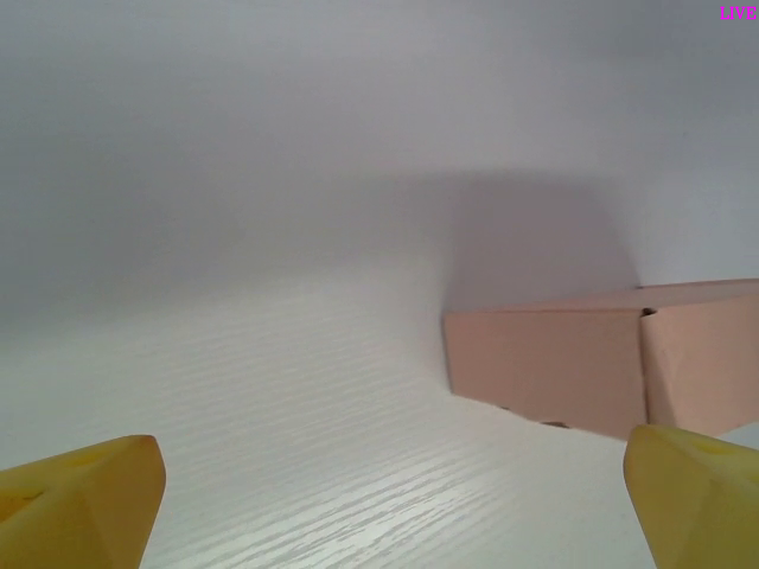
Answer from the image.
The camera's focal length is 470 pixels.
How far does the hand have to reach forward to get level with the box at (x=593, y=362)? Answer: 5.7 centimeters.
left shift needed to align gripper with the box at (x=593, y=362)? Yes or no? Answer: No.
